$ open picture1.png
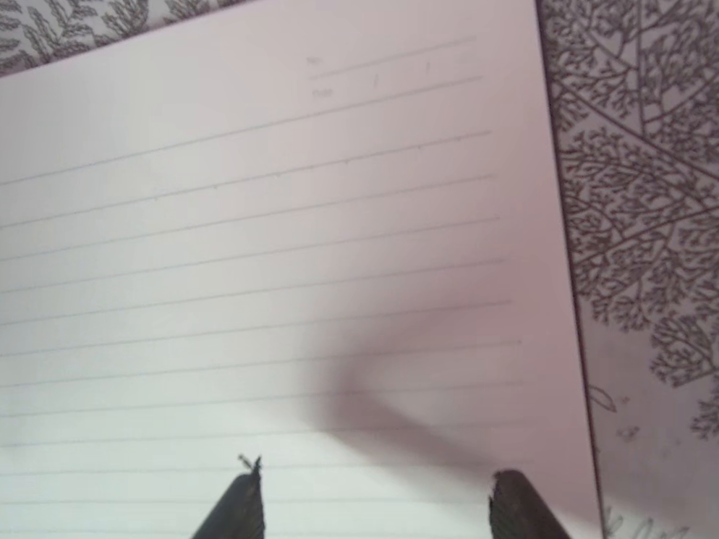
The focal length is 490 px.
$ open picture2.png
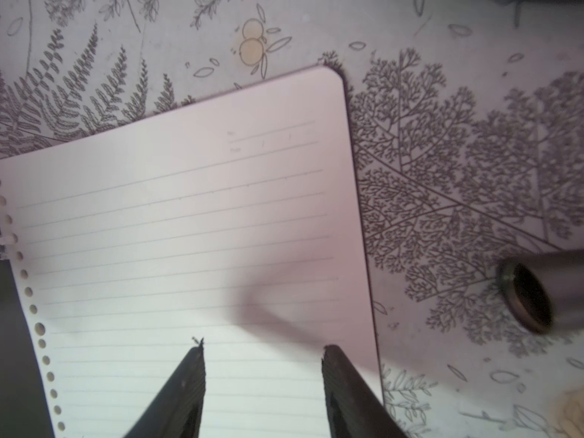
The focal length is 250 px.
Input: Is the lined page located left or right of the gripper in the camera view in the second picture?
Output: left
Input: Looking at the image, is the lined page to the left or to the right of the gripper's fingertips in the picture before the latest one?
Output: left
